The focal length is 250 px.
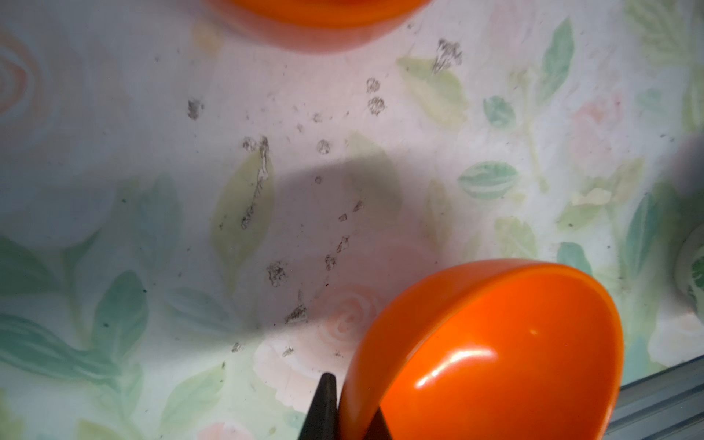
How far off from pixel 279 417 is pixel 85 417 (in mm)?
97

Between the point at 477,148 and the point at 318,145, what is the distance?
86 millimetres

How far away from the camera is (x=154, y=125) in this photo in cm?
10.4

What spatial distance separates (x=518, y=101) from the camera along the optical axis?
13.2 centimetres

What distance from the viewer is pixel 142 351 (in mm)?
122

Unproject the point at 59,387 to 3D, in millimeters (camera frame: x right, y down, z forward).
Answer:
(-139, 68, 119)

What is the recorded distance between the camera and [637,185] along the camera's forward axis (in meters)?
0.16

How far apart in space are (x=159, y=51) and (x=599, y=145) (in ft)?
0.76

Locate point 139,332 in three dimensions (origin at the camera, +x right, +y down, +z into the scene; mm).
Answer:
(-100, 44, 120)

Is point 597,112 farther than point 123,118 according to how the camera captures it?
Yes

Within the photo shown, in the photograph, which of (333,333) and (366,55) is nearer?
(366,55)

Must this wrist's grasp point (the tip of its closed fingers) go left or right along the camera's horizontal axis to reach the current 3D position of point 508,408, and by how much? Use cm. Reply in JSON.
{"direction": "right", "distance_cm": 7.8}

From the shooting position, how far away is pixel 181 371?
0.13m

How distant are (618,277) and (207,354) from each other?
26.6 cm

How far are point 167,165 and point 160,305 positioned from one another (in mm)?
63

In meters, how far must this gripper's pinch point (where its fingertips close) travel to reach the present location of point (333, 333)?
0.04

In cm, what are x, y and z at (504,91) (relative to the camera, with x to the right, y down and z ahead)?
(8.4, -7.1, 12.9)

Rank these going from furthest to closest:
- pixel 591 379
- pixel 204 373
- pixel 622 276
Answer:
pixel 622 276 → pixel 204 373 → pixel 591 379

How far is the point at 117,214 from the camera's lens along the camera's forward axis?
0.356 feet

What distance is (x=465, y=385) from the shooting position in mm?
122

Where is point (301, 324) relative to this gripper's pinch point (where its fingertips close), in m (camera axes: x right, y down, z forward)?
(-0.023, -0.005, 0.039)

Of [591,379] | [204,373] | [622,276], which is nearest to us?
[591,379]

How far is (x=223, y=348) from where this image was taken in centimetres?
12.9

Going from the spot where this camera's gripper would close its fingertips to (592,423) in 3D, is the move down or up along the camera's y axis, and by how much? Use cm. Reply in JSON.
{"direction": "down", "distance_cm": 2.3}

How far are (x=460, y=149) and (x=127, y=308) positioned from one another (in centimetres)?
18.2

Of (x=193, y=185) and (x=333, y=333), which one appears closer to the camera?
(x=193, y=185)

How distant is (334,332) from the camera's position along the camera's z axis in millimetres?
138
